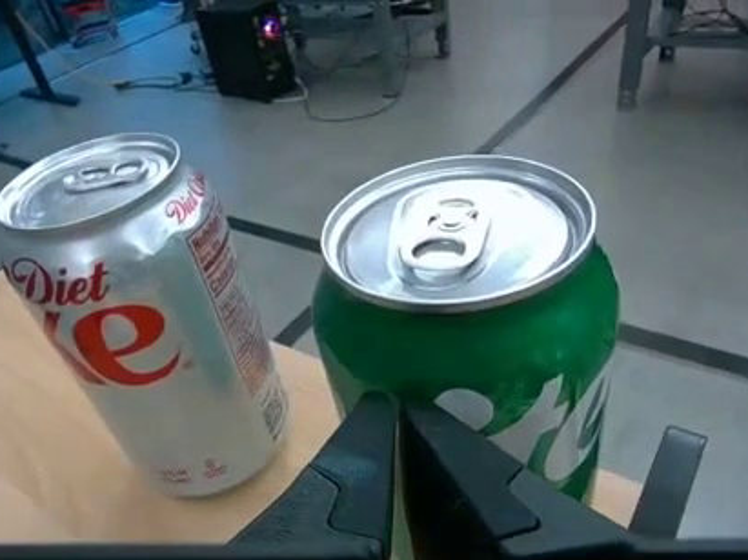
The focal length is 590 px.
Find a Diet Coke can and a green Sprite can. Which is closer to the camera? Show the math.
Diet Coke can: at (121, 255), depth ≈ 15.7 cm
Green Sprite can: at (468, 297), depth ≈ 10.2 cm
Compare the depths: 10.2 < 15.7
Closer to the camera: green Sprite can
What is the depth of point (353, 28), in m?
3.420
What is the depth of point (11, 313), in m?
0.350
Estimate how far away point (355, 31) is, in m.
3.468
